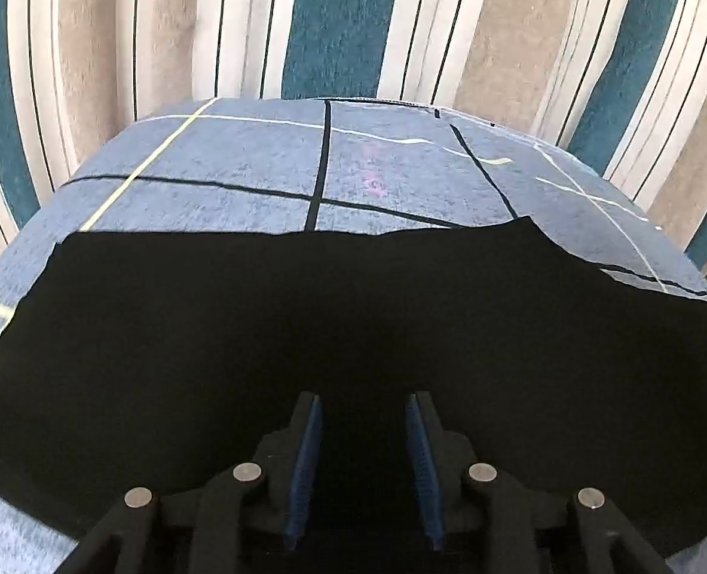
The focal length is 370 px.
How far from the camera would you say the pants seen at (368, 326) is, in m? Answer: 0.17 m from the camera.
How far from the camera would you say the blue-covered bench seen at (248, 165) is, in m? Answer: 0.28 m from the camera.
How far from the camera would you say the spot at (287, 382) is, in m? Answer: 0.15 m from the camera.
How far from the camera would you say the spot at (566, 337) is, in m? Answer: 0.18 m from the camera.
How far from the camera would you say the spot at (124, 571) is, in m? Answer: 0.04 m from the camera.
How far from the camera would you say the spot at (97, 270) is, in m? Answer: 0.18 m from the camera.
